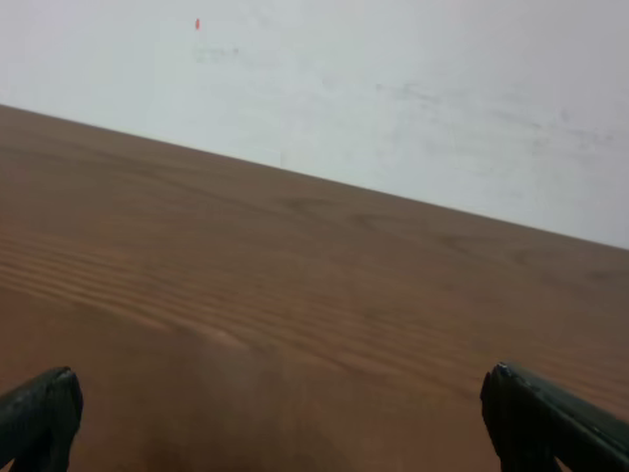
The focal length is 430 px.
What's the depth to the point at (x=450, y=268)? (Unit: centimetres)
It's 48.6 cm away.
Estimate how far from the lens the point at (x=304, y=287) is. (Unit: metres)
I'd say 0.395 m.
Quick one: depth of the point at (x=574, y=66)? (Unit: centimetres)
Somewhere near 52.5 cm.
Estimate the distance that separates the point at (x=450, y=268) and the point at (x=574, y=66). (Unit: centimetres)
I'd say 28.8 cm.
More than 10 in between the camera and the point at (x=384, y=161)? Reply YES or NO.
YES
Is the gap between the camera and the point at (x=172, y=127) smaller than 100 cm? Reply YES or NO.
YES
